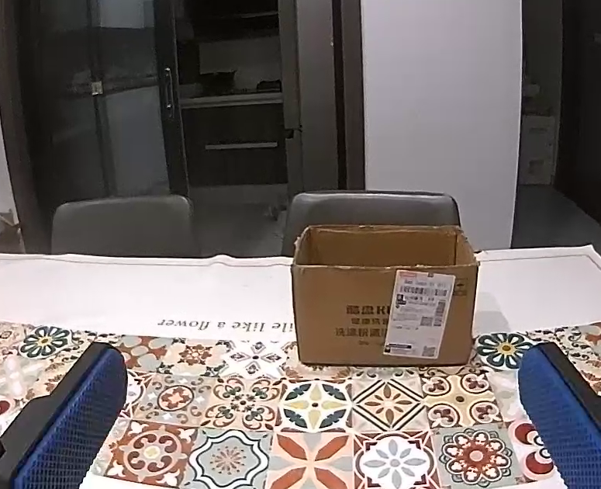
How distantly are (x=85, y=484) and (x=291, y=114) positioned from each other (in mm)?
1687

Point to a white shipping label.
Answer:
(422, 316)

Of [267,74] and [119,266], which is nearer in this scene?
[119,266]

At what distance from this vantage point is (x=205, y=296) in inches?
32.70

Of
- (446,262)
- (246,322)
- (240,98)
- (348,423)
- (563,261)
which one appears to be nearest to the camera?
(348,423)

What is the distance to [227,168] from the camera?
3691mm

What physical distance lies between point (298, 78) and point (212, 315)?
4.288 feet

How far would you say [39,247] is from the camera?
6.652 feet

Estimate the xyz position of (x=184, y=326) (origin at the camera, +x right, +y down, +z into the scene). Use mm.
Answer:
(-185, 132, 743)

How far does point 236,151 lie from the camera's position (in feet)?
11.943

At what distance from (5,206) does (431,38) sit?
1.940 meters

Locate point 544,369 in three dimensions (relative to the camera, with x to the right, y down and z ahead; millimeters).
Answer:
(56, 30, 97)

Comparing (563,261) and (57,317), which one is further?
(563,261)

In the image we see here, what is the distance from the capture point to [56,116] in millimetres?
1841

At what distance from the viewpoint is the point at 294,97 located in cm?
187.5

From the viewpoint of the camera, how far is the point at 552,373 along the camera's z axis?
94 mm

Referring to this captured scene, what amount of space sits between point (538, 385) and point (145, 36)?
1910 millimetres

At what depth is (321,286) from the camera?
22.96 inches

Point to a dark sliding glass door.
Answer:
[174, 9]
